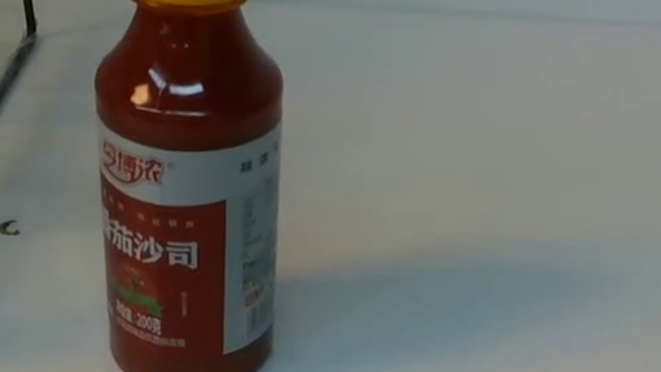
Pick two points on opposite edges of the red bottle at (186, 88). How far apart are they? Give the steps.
Physical span ≈ 4.9 cm
Edge pixels: (95, 88), (281, 88)
Span in the image = 281 - 95 = 186 px
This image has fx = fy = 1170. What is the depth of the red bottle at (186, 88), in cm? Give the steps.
Depth = focal length * physical span / span in the image = 1170 * 4.9 / 186 = 30.8 cm
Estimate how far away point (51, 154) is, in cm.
46.9
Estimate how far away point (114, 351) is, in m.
0.36
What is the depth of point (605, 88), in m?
0.53
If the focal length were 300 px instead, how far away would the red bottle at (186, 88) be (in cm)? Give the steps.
Depth = focal length * physical span / span in the image = 300 * 4.9 / 186 = 7.9 cm
